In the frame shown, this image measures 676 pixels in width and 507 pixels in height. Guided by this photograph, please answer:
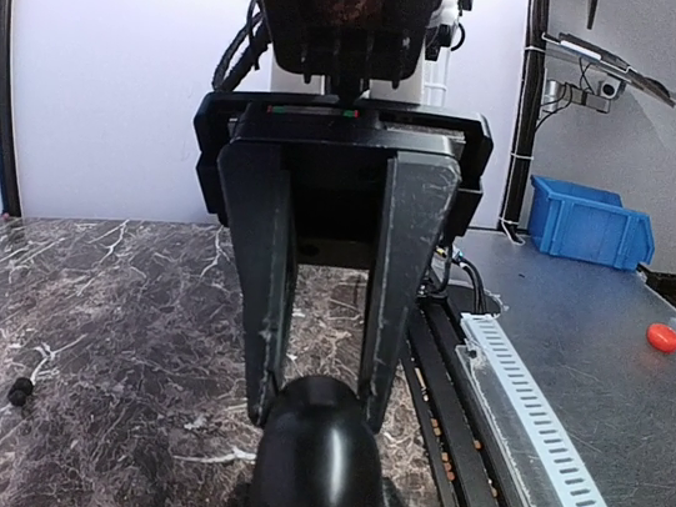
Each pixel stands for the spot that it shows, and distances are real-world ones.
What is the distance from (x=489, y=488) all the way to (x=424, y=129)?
0.248 m

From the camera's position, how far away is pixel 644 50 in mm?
784

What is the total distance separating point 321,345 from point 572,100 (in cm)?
68.5

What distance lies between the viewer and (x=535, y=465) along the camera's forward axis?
27.0 cm

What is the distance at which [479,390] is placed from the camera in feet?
1.143

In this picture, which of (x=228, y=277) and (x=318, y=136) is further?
(x=228, y=277)

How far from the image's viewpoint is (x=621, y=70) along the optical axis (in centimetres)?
58.9

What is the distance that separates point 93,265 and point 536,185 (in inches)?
29.82

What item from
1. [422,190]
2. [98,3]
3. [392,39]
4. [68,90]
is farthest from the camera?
[68,90]

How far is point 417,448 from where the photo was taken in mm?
289

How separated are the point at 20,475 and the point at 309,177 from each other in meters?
0.276

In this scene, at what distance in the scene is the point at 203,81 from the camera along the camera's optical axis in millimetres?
681

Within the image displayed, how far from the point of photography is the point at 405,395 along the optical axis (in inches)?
13.63

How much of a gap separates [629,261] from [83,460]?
84.8 cm

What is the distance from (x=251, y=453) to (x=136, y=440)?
0.085 meters

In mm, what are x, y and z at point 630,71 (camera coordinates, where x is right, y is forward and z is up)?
(563, 641, 349)

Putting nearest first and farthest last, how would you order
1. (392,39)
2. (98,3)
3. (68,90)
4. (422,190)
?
(392,39) < (422,190) < (98,3) < (68,90)

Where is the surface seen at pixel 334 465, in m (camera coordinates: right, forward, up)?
(0.000, 0.066, -0.035)

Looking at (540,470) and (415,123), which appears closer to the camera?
(415,123)

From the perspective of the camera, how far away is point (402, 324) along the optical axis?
110 millimetres

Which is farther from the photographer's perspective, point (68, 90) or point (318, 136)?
point (68, 90)

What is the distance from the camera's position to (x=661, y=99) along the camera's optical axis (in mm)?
650

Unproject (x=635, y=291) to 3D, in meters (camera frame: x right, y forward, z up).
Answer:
(0.497, 0.596, -0.057)
